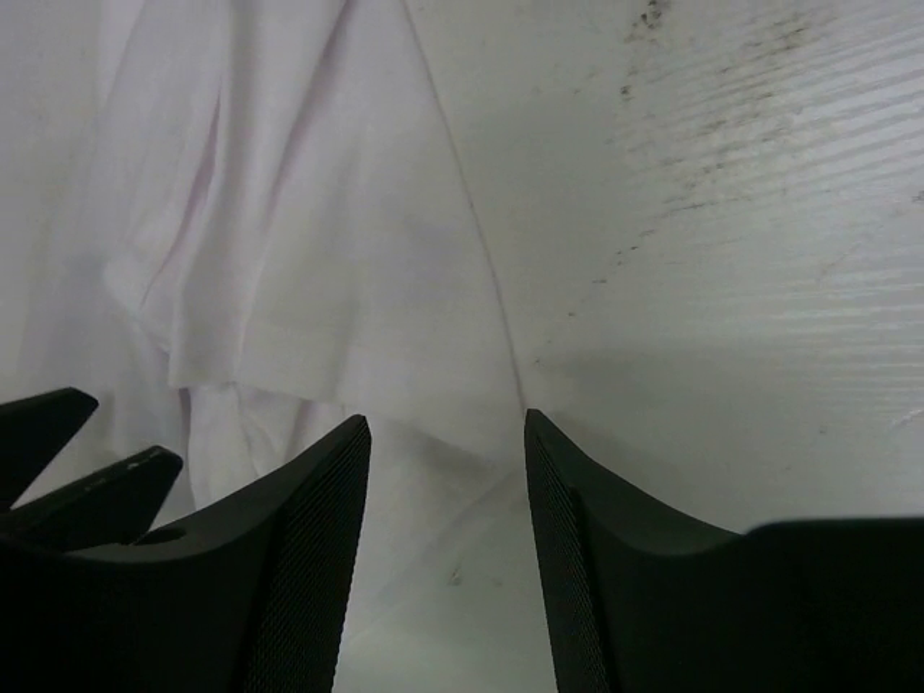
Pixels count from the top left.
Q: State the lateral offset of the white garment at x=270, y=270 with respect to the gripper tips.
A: Left 6.5 cm.
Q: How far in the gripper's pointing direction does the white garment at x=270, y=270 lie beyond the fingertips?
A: About 7.6 cm.
